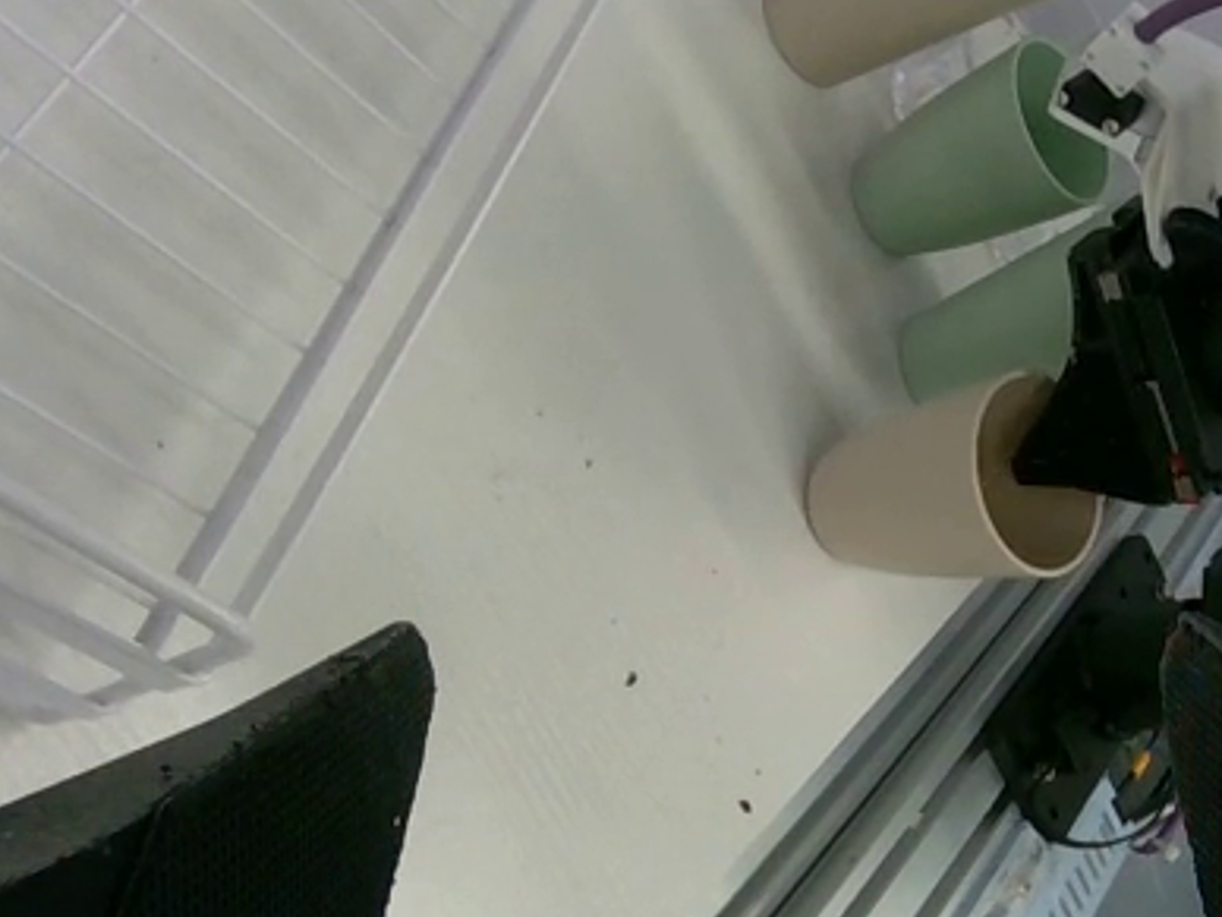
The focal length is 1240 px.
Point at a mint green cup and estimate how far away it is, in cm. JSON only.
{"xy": [981, 168], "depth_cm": 54.1}
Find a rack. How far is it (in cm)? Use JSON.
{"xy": [162, 20], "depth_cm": 36.9}
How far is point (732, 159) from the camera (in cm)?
54.1
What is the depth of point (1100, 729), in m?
0.627
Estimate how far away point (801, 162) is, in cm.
57.6
